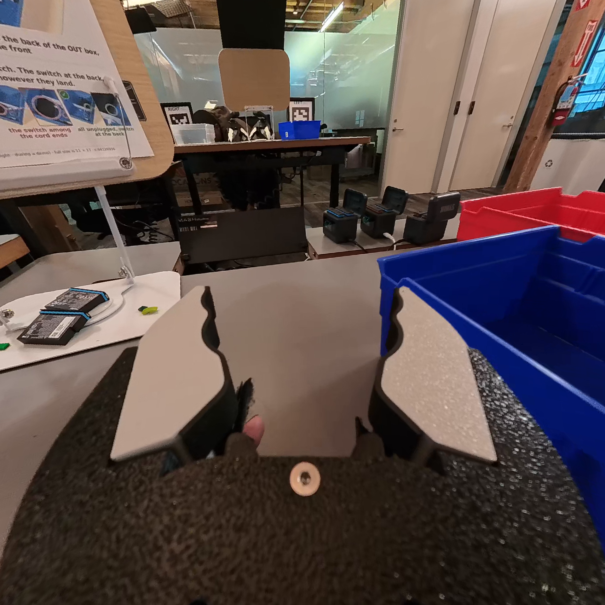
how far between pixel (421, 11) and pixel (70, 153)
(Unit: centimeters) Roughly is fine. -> Roughly 455 centimeters.
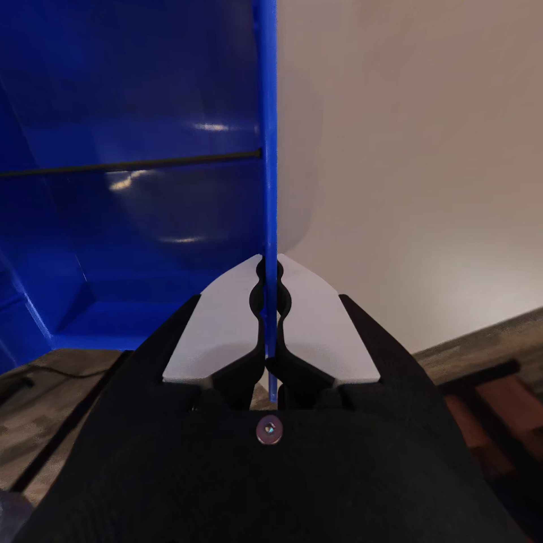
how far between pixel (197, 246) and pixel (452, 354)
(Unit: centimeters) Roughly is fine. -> Roughly 145 centimeters.
